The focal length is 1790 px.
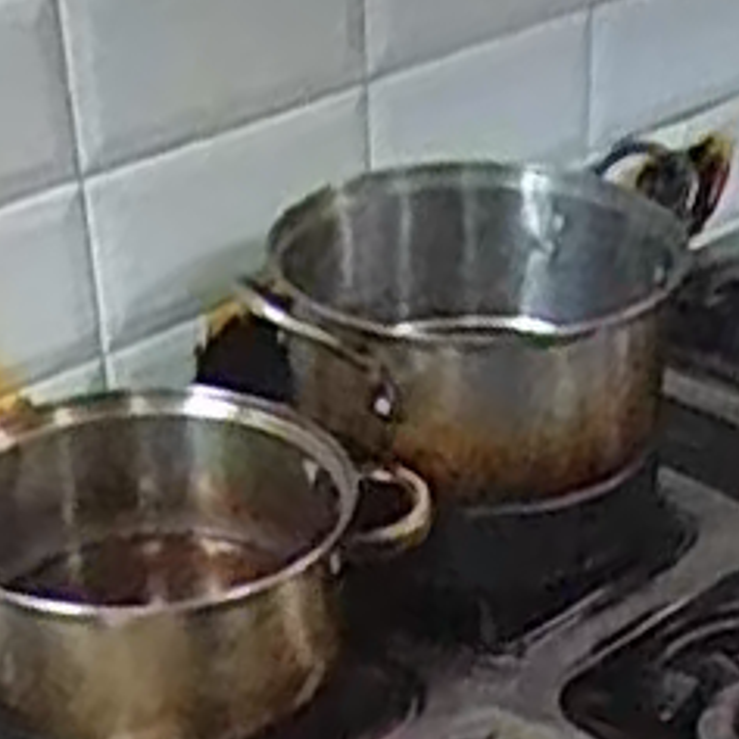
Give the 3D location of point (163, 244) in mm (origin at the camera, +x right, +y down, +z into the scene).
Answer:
(-131, -78, 1168)

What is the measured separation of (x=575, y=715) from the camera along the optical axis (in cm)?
85.8

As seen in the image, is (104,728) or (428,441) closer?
(104,728)

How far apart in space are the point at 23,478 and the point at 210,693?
0.477 ft

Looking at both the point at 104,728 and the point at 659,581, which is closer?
the point at 104,728

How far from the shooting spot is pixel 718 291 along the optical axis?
1.239 metres

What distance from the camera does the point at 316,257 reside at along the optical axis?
0.996 meters

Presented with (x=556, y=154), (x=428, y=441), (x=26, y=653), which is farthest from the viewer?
(x=556, y=154)

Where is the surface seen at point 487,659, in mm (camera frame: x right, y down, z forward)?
(61, 150, 915)

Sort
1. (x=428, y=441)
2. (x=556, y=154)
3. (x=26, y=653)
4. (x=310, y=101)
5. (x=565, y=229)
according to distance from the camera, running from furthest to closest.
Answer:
(x=556, y=154) → (x=310, y=101) → (x=565, y=229) → (x=428, y=441) → (x=26, y=653)

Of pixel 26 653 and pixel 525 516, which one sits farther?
pixel 525 516

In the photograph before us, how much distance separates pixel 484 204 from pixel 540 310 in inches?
2.89

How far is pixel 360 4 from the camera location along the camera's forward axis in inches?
42.08

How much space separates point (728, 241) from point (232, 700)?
678 mm

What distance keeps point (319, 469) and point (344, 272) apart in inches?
6.30

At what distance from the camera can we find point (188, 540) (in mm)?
909

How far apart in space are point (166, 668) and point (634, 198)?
14.98 inches

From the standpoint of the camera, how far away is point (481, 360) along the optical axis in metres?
0.866

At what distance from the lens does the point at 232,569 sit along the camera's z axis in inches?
35.80

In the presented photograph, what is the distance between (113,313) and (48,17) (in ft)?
0.518

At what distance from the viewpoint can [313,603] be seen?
81.1 centimetres

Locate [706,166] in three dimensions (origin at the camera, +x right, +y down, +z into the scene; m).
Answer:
(0.263, -0.158, 1.412)

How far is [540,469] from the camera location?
2.998ft
